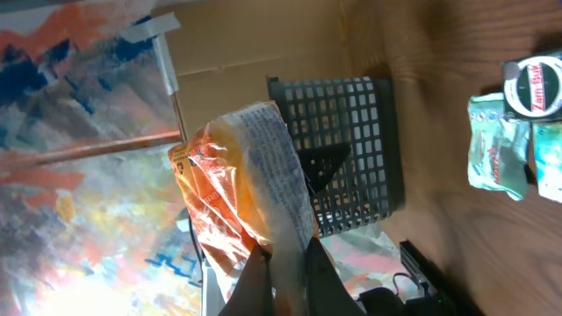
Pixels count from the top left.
<question>distance from camera to the point at (495,228)? Round it.</question>
<answer>39 centimetres</answer>
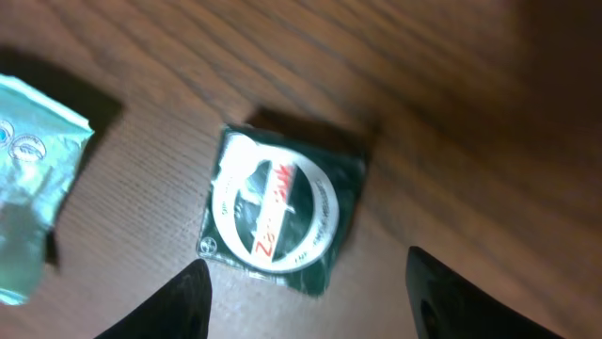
<question>distance from camera to the point at (547,229)? Round it.</question>
<answer>14 centimetres</answer>
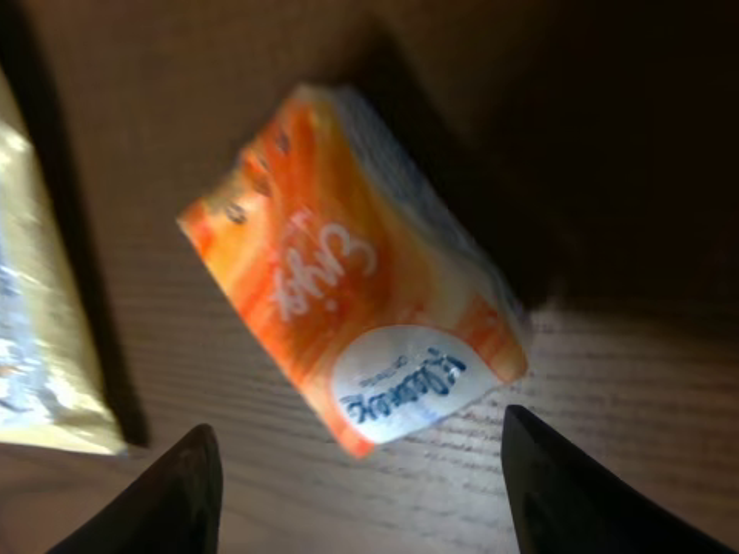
<question>distance from camera to the point at (377,462)? Round it.</question>
<answer>15 centimetres</answer>
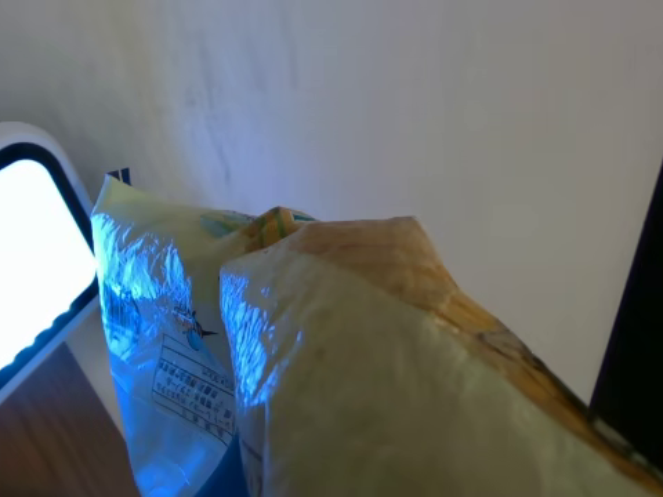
<question>distance from camera to the point at (119,153)? Round it.</question>
<answer>22 centimetres</answer>
